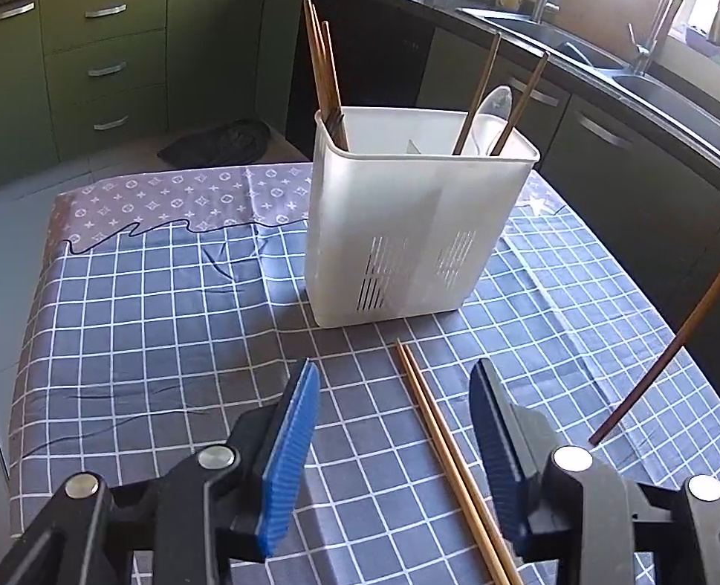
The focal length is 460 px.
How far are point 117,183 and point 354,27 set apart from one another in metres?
1.040

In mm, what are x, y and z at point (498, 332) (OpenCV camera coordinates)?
(119, 36, 382)

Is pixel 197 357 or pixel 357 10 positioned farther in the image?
pixel 357 10

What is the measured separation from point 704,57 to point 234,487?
58.26 inches

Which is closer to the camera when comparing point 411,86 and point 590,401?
point 590,401

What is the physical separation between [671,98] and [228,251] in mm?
1172

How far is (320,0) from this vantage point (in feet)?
4.119

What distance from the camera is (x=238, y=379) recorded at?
31.4 centimetres

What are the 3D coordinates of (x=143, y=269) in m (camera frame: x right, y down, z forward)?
(-0.188, -0.017, 0.365)

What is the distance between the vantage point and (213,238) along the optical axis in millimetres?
406

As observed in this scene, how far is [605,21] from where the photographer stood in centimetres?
104.2

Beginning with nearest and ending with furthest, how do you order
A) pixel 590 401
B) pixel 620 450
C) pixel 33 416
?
pixel 33 416, pixel 620 450, pixel 590 401

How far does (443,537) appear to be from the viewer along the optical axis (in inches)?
10.05

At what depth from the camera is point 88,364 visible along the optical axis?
0.967 feet

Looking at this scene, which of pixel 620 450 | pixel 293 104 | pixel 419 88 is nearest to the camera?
pixel 620 450

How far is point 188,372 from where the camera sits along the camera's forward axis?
310 mm

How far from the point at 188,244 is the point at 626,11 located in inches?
53.20

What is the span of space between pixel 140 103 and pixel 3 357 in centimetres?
105.1

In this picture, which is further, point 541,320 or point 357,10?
point 357,10

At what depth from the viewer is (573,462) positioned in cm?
7.4

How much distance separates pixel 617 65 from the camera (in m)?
0.994

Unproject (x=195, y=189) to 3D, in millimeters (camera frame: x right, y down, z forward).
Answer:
(-175, -105, 451)

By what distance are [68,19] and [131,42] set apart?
0.881ft
